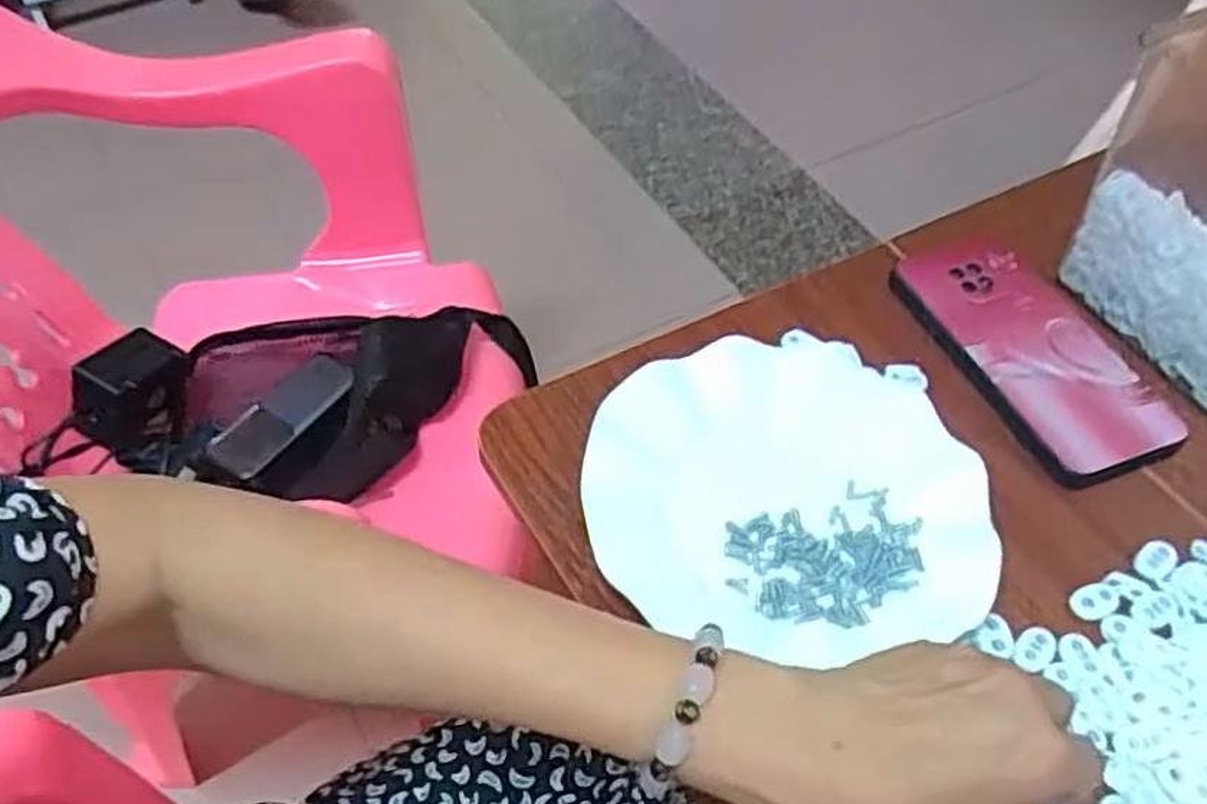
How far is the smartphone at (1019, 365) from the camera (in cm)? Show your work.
Edge pixels: (927, 252), (1134, 468)
Physical size across the view ≈ 16.4 cm
Apparent size = √((1134 − 927)² + (468 − 252)²) = 299 px
Focal length ≈ 920 px
Depth = focal length × physical size / apparent size = 920 × 16.4 / 299 = 50.5 cm
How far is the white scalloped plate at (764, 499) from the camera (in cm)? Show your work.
Edge pixels: (581, 499), (991, 499)
Physical size across the view ≈ 19.7 cm
Apparent size = 991 − 581 = 410 px
Depth = focal length × physical size / apparent size = 920 × 19.7 / 410 = 44.2 cm
